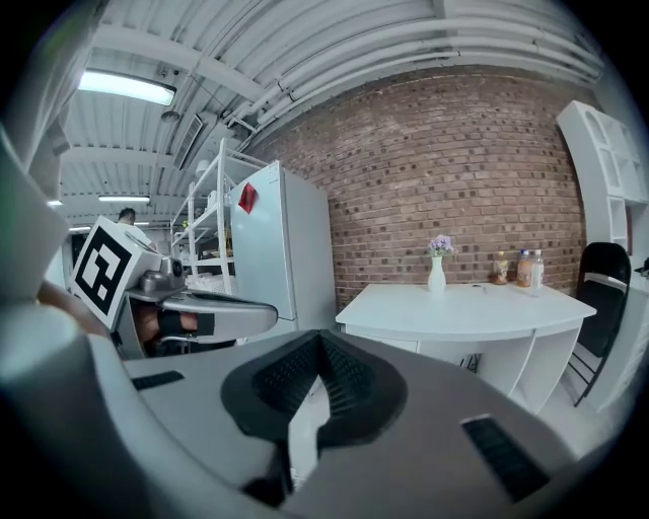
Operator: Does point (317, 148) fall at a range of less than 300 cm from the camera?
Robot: yes
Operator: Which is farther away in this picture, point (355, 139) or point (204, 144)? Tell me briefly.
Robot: Point (204, 144) is more distant.
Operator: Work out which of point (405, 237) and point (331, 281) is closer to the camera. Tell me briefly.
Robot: Closer: point (405, 237)
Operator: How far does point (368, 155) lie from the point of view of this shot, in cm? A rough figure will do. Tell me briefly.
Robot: Point (368, 155) sits about 105 cm away.
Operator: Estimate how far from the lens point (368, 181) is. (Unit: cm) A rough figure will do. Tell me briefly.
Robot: I'd say 108 cm.
